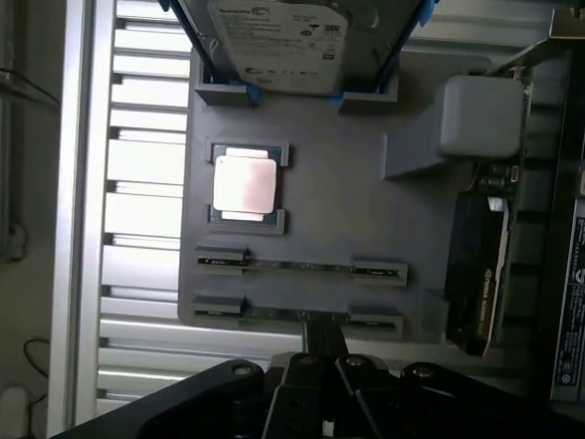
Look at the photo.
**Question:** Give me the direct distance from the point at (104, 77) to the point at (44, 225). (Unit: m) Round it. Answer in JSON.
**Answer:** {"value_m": 1.03}

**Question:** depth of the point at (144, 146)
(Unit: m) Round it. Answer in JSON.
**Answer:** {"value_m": 0.29}

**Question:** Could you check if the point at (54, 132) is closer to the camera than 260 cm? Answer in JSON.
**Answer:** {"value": true}

